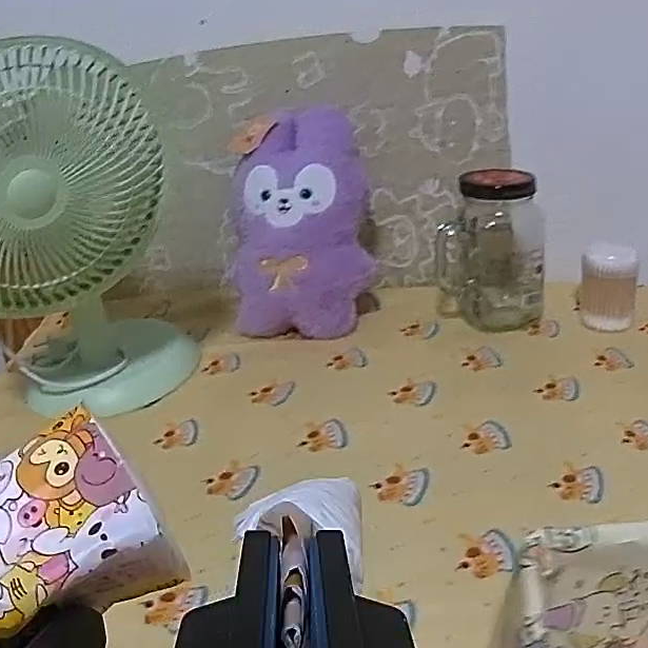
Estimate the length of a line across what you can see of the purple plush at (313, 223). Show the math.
Real size ≈ 12.3 cm
Edge pixels: (234, 223), (360, 223)
Size in pixels = 360 - 234 = 126 px
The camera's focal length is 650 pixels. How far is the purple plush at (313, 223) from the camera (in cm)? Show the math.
Distance from the camera = focal length · real size / size in pixels = 650 · 12.3 / 126 = 63.5 cm
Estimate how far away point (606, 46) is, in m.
0.540
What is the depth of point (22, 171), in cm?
40.7
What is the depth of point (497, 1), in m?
0.541
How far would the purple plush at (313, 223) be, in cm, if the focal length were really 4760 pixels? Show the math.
Distance from the camera = focal length · real size / size in pixels = 4760 · 12.3 / 126 = 464.7 cm
